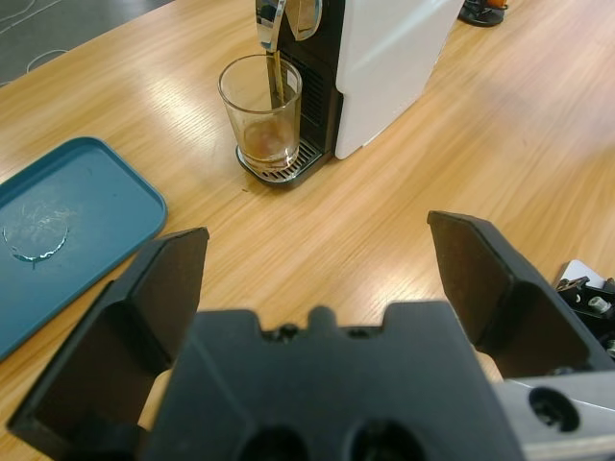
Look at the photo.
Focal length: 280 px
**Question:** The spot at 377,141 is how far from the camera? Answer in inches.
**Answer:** 14.8 inches

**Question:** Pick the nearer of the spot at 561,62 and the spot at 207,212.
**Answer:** the spot at 207,212

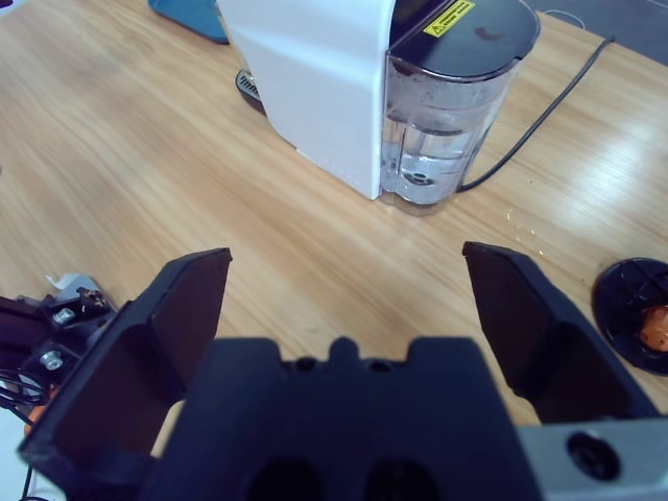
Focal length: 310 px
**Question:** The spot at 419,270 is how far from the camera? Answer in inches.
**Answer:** 12.5 inches

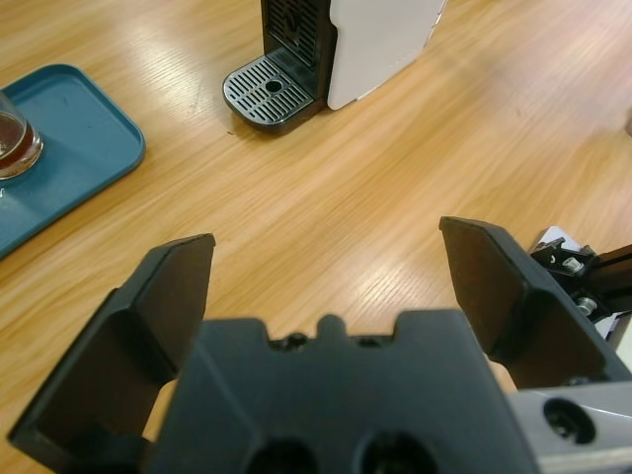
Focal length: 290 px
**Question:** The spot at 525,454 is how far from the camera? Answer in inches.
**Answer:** 1.5 inches

